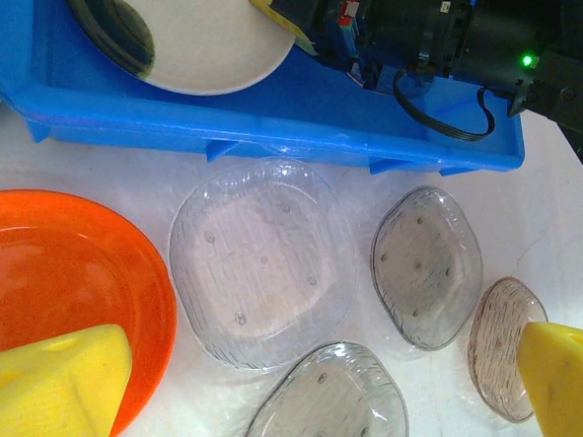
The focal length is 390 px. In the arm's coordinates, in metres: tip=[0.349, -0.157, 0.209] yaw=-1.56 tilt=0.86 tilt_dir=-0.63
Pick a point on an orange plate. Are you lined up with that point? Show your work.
Orange plate: pixel (69, 260)
Spot straight below the gripper: (159, 305)
Offset right in the picture ~ -0.050 m
Offset up in the picture ~ 0.027 m
Picture right, in the arm's axes = (cos(yaw), sin(yaw)) = (cos(-1.56), sin(-1.56)) = (0.011, -1.000)
Picture up, in the arm's axes = (-sin(yaw), cos(yaw)) = (1.000, 0.011)
Move = offset right * picture right + offset up * picture up = -0.050 * (0.011, -1.000) + 0.027 * (1.000, 0.011) = (0.026, 0.050) m
New position = tip + move = (0.349, -0.157) + (0.026, 0.050) = (0.375, -0.107) m
Distance to move = sqrt(0.026**2 + 0.050**2) = 0.056 m
Lined up (within 0.02 m)? 0.056 >= 0.02, so no
